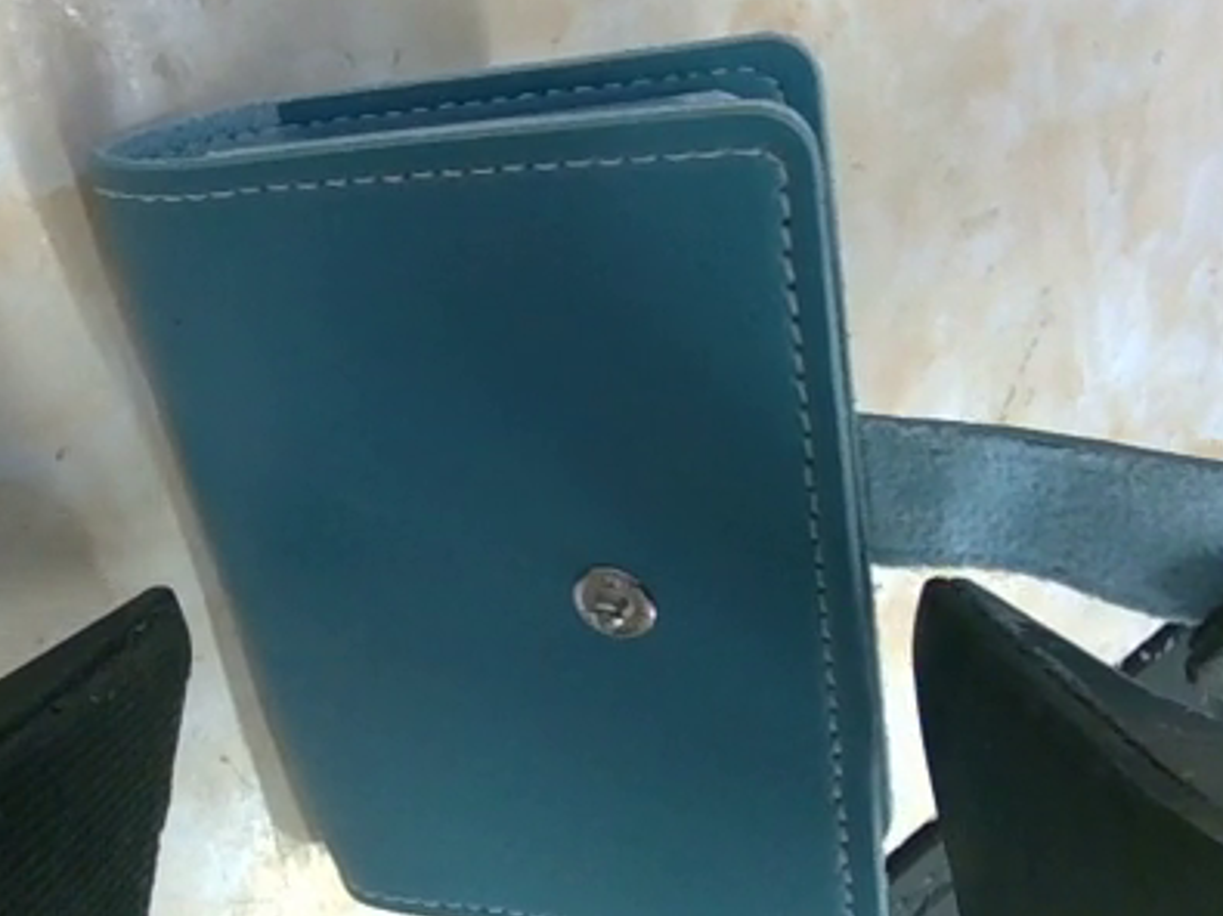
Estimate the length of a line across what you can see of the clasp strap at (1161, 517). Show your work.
True size ≈ 1.7 cm
Edges: (1150, 615), (1169, 452)
Size in pixels = √((1169 − 1150)² + (615 − 452)²) = 164 px
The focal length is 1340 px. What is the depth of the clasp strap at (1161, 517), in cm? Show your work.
Depth = focal length × true size / size in pixels = 1340 × 1.7 / 164 = 13.9 cm
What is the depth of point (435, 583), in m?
0.145
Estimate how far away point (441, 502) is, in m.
0.139
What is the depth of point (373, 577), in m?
0.147
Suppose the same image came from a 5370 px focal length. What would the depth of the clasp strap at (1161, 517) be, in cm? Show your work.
Depth = focal length × true size / size in pixels = 5370 × 1.7 / 164 = 55.7 cm
